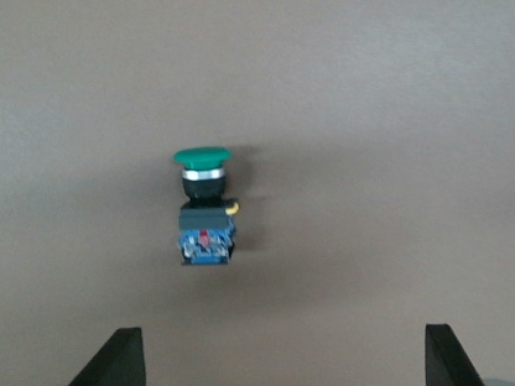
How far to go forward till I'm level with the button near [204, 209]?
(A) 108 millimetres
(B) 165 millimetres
(B) 165 millimetres
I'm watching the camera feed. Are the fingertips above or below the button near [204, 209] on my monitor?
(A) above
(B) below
(B) below
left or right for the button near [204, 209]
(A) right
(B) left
(B) left
